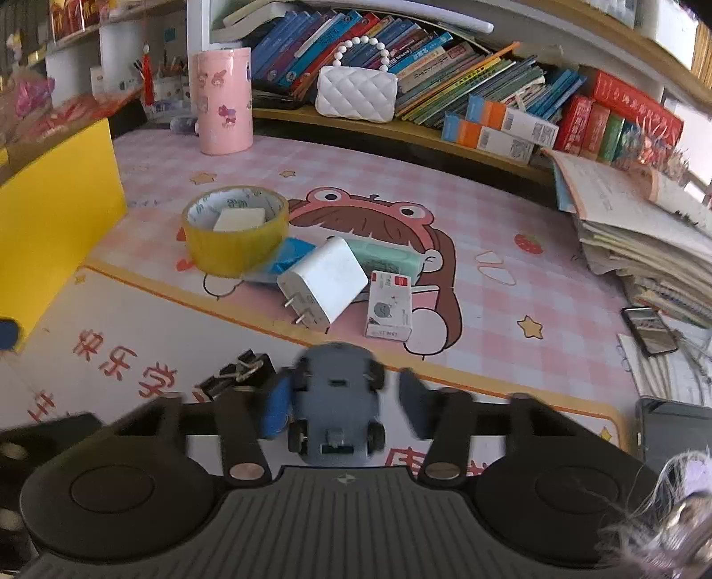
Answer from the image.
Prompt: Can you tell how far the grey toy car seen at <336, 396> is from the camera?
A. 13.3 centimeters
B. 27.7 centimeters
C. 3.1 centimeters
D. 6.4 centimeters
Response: A.

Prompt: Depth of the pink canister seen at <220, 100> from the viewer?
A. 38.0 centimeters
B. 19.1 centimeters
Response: A.

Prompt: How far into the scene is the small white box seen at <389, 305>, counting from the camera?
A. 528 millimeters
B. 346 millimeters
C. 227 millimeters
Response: C.

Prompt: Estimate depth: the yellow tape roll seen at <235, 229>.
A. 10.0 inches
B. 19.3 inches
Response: A.

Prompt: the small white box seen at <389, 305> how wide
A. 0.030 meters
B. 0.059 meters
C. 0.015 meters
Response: A.

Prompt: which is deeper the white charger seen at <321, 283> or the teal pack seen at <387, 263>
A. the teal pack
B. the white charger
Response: A.

